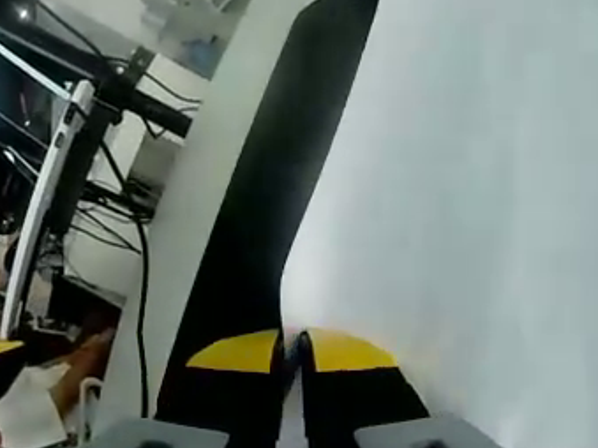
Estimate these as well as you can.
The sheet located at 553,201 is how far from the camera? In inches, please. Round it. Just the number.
3
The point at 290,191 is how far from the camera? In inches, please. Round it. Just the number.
7
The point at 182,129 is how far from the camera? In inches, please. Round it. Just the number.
20
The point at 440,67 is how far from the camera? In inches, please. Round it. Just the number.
5
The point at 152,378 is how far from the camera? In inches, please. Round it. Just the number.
9
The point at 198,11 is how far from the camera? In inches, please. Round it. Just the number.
114
